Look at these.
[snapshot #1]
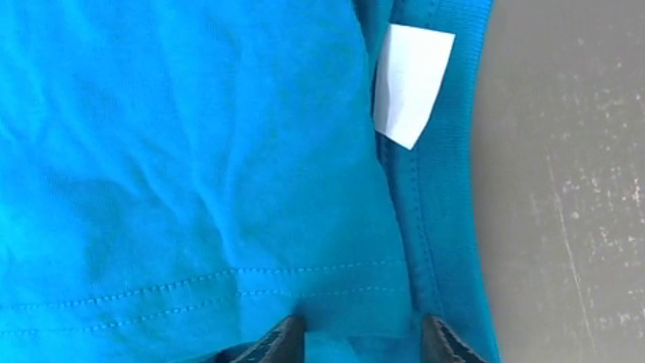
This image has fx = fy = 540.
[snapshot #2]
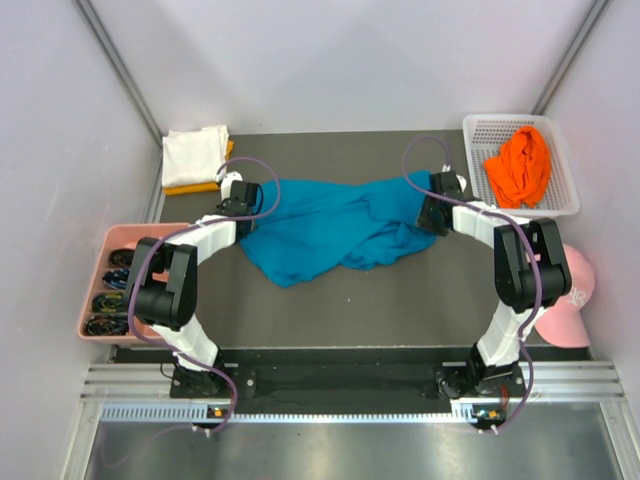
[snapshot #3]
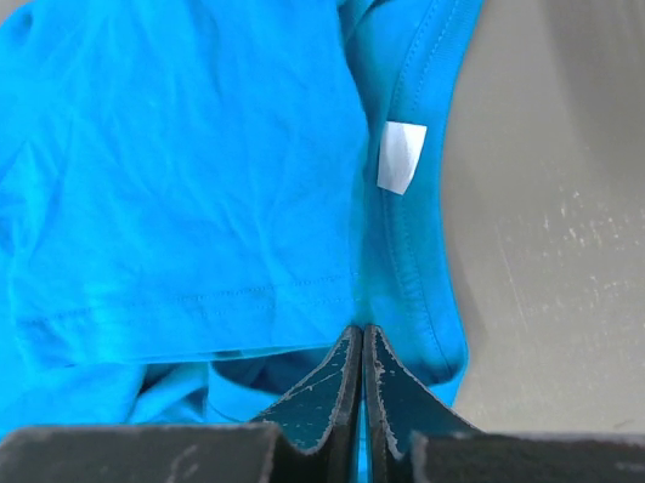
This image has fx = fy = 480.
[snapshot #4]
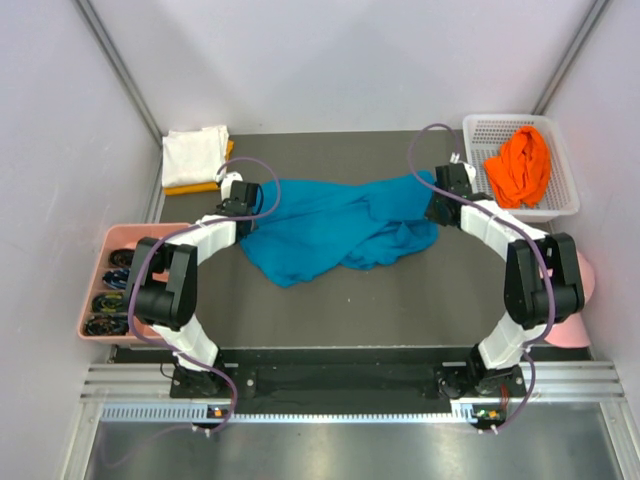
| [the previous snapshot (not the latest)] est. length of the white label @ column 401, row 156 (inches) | 1 |
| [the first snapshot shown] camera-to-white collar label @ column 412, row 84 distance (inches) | 5 |
